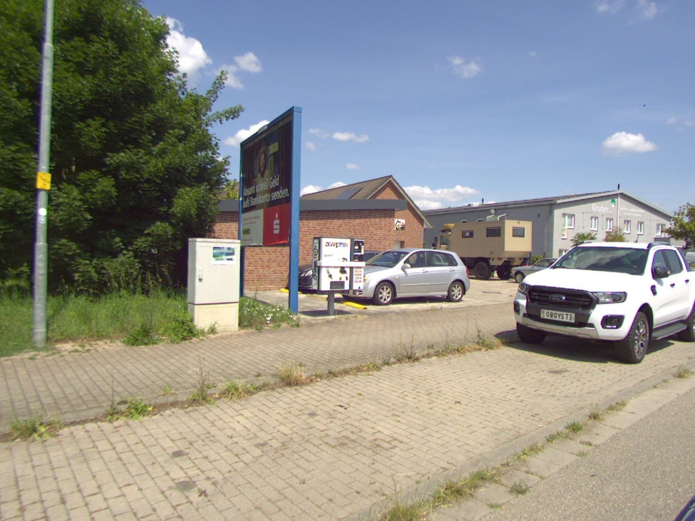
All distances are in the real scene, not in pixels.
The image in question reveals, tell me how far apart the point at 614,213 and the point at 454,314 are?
139 feet

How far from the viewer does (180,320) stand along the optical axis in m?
6.98

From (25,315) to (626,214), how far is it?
5151 cm

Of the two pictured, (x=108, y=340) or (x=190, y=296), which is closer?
(x=108, y=340)

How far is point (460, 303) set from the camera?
1282 cm

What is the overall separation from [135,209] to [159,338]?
6.86m

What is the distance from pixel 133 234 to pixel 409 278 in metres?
7.19

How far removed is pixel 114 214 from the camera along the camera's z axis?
40.0 ft

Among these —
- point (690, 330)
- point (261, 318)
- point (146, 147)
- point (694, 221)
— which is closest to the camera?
point (261, 318)

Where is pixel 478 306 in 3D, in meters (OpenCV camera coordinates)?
(3.41, 1.14, 12.21)

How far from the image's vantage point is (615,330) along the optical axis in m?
6.73

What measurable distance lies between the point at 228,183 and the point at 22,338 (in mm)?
9359

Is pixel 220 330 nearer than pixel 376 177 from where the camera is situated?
Yes

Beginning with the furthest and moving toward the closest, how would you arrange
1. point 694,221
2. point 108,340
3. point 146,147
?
point 694,221 > point 146,147 > point 108,340

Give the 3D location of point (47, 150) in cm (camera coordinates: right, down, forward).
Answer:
(-706, -249, 1084)

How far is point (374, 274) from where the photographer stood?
1180 centimetres

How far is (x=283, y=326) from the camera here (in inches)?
318

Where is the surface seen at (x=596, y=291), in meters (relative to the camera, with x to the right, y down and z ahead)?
(3.59, 0.44, 6.80)

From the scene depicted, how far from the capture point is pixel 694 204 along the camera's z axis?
3283 centimetres

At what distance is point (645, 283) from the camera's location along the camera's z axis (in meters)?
7.00

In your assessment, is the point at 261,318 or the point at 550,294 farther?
the point at 261,318

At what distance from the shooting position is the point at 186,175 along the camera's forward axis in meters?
13.2

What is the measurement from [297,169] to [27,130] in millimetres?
5959
